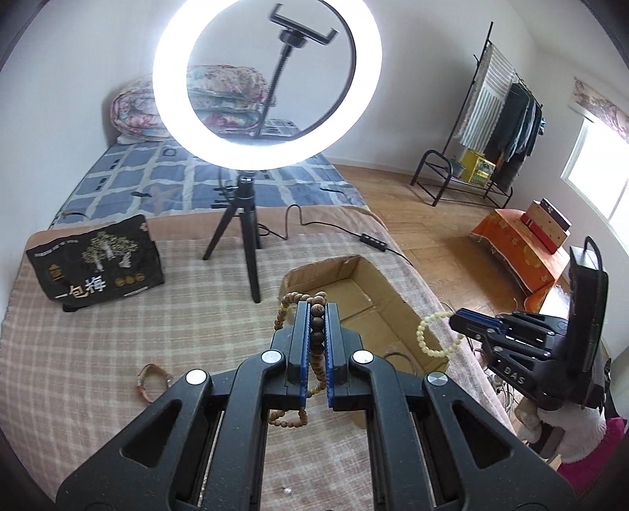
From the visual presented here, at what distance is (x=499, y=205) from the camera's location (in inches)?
95.68

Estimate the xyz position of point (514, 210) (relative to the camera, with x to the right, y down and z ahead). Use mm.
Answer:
(1569, -295, 1417)

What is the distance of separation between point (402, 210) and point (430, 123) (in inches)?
39.96

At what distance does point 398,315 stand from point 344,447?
23.7 cm

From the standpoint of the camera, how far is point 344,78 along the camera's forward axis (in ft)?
4.406

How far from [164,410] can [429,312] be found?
0.500m

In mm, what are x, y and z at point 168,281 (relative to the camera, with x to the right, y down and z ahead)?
(-257, 59, 367)

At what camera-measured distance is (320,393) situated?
0.972 feet

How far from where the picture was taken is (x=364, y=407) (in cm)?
6.4

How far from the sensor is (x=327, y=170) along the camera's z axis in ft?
3.010

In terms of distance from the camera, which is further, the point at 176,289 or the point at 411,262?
the point at 411,262

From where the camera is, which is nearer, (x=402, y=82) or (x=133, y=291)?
(x=133, y=291)

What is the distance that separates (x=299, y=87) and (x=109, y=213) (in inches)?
53.46

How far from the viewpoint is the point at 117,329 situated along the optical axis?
268 millimetres

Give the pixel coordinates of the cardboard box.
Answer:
[366,271]

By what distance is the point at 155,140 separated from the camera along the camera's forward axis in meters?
0.806

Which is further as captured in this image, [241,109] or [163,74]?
[241,109]

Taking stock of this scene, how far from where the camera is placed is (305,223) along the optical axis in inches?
22.78

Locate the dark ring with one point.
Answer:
[397, 356]
